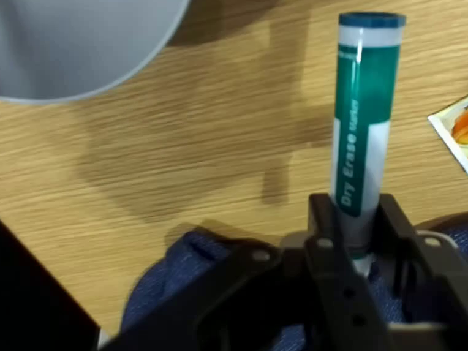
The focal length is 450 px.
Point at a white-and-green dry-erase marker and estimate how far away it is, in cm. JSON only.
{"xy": [370, 30], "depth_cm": 11.8}
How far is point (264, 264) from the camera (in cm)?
11.5
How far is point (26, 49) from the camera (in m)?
0.210
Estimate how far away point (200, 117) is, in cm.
27.7
